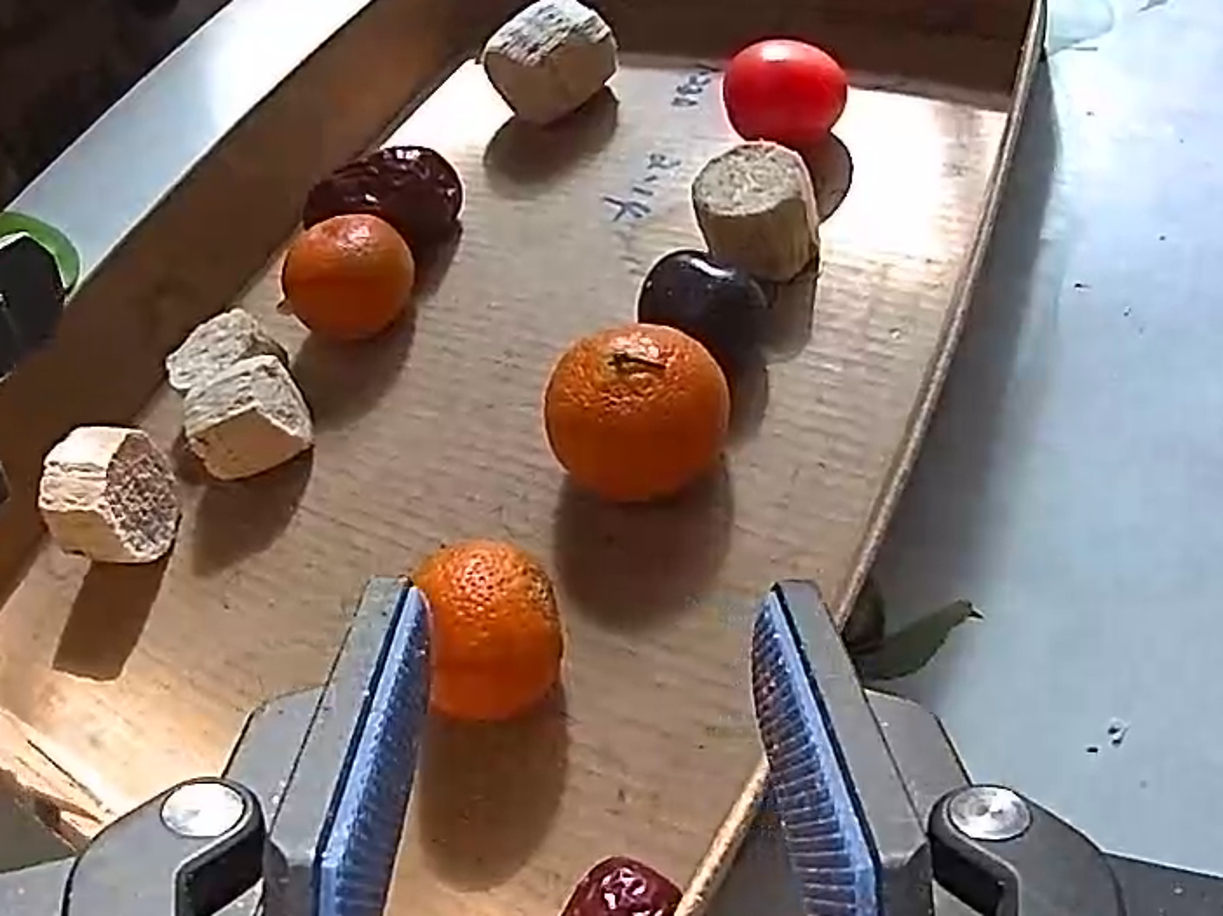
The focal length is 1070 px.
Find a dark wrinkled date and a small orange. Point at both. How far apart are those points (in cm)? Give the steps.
Dark wrinkled date: pixel (622, 906), depth ~ 14.1 cm
Small orange: pixel (633, 403), depth ~ 19.6 cm
Offset across the image ~ 7.1 cm
Depth offset = 19.6 - 14.1 = 5.5 cm
Total distance = sqrt(offset across the image**2 + depth offset**2) = sqrt(7.1**2 + 5.5**2) = 9.0 cm
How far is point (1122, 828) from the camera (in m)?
0.145
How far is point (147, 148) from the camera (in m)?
0.353
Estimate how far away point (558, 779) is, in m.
0.177
